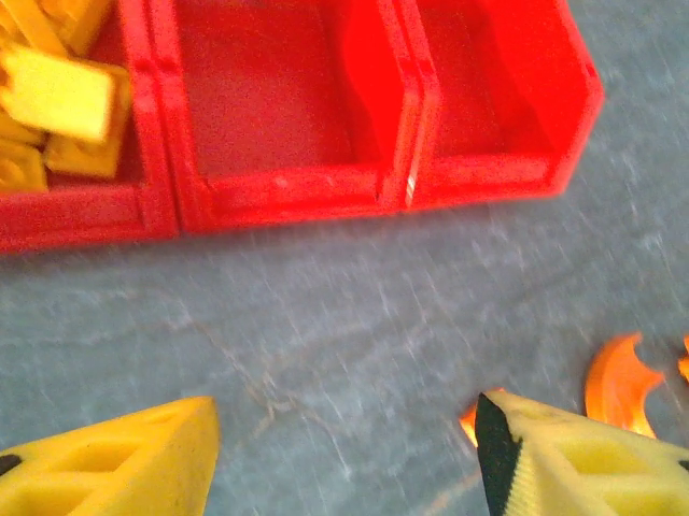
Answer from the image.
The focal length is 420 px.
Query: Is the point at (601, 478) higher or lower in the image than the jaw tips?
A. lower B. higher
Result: A
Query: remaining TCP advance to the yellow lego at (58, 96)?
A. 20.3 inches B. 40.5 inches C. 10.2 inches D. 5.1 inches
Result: D
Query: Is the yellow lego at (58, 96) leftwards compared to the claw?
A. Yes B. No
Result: A
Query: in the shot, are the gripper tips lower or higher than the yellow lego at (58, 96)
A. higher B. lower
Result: B
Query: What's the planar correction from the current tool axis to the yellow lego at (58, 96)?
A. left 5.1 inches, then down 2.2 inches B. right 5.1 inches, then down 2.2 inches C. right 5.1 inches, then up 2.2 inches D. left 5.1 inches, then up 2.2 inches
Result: D
